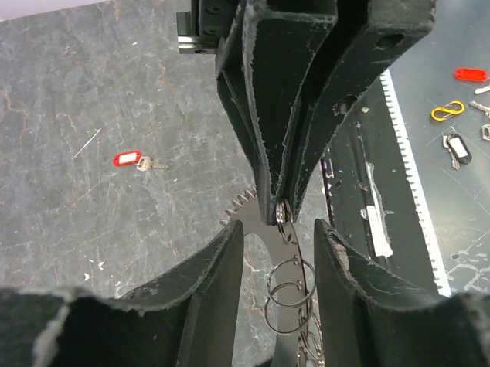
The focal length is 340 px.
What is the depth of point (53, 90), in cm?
63.3
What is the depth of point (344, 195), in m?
0.469
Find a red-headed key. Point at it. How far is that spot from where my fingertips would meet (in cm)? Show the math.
Where the fingertips would meet: at (276, 226), depth ≈ 14.9 cm
Red-headed key: at (472, 75), depth ≈ 51.9 cm
Forward = object depth - fingertip depth = 51.9 - 14.9 = 37.0 cm
Right of the fingertips ≈ 30.2 cm
Down from the fingertips ≈ -19.1 cm
Straight-line distance = √(forward² + right² + down²) = √(37.0² + 30.2² + (-19.1)²) = 51.4 cm
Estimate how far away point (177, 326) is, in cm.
5.2
